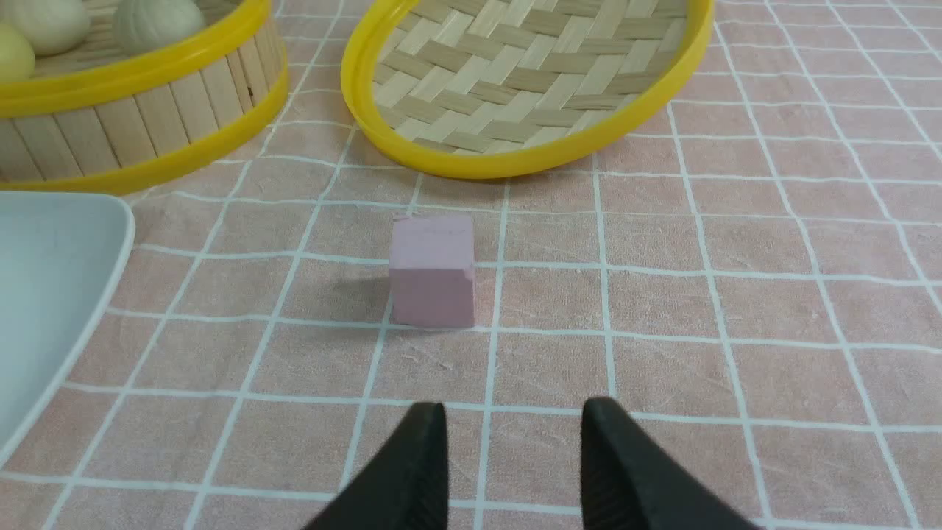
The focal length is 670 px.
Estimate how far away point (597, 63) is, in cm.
39.5
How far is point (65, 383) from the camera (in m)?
0.274
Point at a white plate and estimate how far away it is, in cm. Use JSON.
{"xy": [67, 230], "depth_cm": 32.3}
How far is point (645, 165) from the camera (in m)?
0.373
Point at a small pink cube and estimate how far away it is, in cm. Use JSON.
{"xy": [433, 240], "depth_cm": 27.9}
